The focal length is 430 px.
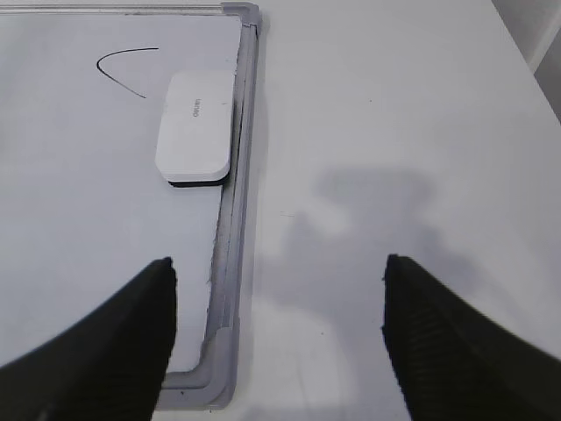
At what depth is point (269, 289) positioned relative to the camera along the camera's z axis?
320mm

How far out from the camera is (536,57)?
730 mm

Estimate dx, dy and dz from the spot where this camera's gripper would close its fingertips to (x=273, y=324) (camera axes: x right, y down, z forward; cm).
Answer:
(-0.5, 6.7, 18.3)

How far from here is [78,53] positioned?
47.8 cm

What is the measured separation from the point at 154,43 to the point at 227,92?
156 mm

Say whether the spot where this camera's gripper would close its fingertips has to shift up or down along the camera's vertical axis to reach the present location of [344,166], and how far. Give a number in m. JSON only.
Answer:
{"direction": "up", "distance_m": 0.051}

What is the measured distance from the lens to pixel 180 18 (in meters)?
0.520

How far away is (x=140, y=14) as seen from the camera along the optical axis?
52.8 cm

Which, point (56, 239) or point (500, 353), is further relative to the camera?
point (56, 239)

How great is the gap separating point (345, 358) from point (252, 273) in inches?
3.55

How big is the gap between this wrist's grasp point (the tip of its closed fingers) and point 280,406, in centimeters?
18.7

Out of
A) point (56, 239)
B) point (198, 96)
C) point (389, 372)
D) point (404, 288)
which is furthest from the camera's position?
point (198, 96)

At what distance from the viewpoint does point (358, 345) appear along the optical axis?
0.296 metres

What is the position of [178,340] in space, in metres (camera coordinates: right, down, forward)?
(-0.070, 0.099, 0.293)

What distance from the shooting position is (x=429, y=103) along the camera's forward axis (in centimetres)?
44.0

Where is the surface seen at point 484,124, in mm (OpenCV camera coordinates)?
(197, -68, 422)

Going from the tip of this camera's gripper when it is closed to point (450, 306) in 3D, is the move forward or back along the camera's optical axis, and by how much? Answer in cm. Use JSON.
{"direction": "back", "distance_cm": 3.1}

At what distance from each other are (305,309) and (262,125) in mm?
187

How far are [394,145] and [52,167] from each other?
30.9cm

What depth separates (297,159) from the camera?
394 millimetres

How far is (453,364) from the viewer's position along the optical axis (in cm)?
7.9

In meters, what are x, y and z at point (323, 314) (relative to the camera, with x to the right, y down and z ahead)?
(0.029, 0.086, 0.309)

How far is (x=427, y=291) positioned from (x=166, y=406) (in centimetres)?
22.2

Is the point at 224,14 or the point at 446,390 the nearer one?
the point at 446,390

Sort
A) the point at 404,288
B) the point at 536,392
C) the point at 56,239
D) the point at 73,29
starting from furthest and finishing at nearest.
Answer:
1. the point at 73,29
2. the point at 56,239
3. the point at 404,288
4. the point at 536,392

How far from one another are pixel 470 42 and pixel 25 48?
50.3 centimetres

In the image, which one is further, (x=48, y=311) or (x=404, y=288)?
(x=48, y=311)
